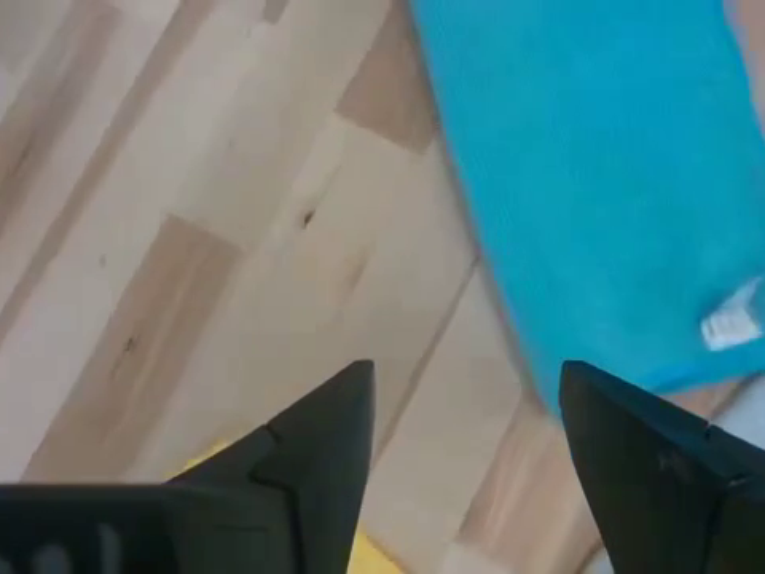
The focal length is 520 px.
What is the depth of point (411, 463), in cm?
22.4
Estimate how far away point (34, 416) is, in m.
0.220
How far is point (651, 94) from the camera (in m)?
0.240
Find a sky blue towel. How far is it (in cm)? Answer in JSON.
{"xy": [638, 225], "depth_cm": 23.4}
